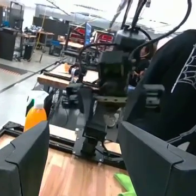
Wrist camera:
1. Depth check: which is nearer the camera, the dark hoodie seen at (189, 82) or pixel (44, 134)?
Pixel (44, 134).
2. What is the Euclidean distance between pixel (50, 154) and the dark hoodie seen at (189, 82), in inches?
26.0 in.
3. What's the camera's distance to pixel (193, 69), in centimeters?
82.2 cm.
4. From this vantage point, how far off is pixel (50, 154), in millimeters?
675 mm.
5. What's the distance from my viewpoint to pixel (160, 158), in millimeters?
69 mm.
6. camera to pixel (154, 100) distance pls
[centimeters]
35.7 cm.
